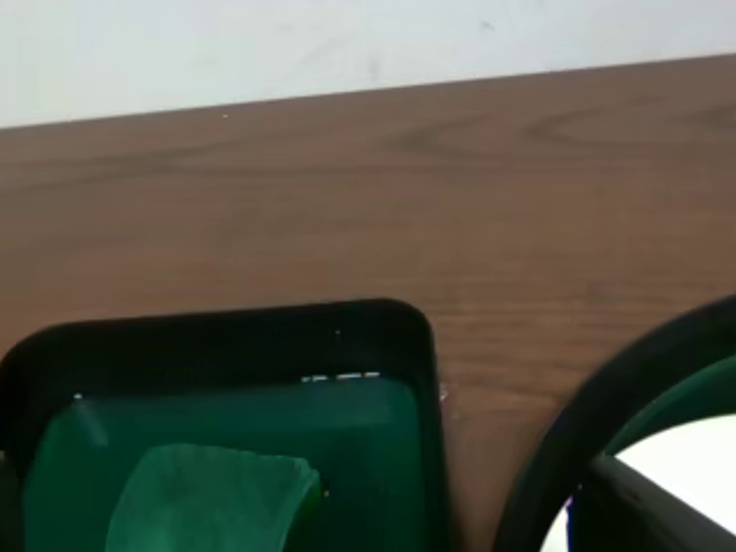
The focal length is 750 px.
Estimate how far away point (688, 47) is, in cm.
55.0
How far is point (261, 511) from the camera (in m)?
0.255
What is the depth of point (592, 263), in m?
0.379
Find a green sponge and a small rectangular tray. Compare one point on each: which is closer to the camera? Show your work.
Green sponge: pixel (212, 502), depth ≈ 25.9 cm
Small rectangular tray: pixel (284, 380), depth ≈ 34.1 cm
Comparison: 25.9 < 34.1
Answer: green sponge
